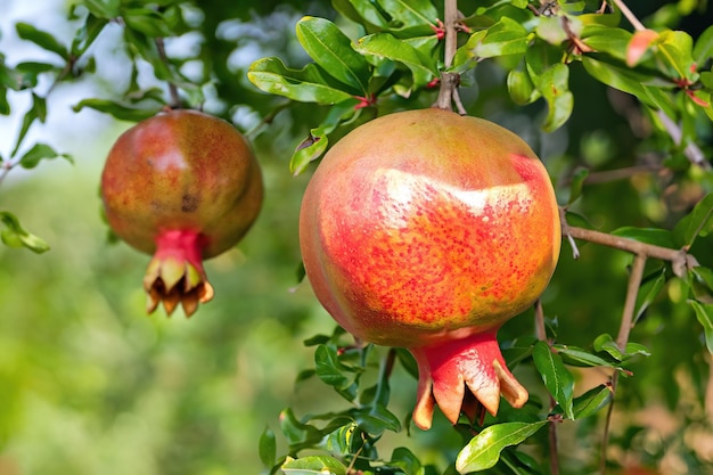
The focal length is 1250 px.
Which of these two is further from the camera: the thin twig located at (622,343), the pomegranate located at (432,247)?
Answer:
The thin twig.
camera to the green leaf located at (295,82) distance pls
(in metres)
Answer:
0.465m from the camera.
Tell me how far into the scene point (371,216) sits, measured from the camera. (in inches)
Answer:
That's 15.4in.
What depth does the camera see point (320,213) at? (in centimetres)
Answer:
It's 40.6cm away.
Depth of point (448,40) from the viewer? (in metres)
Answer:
Estimated at 0.449m.
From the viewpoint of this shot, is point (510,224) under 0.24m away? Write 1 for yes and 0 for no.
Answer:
0
